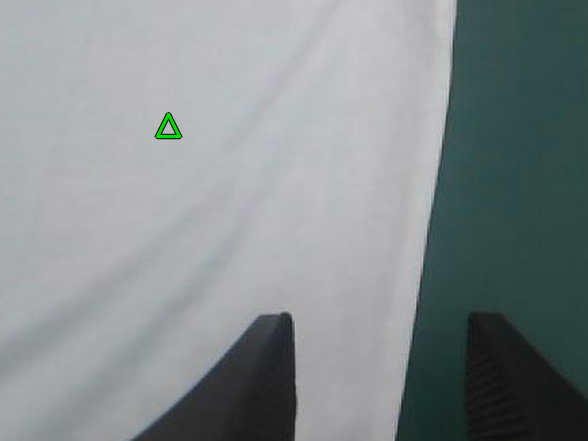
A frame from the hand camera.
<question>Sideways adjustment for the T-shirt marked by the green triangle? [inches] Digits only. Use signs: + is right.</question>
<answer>-3.2</answer>
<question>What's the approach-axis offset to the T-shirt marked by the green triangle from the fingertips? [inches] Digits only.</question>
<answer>6.1</answer>
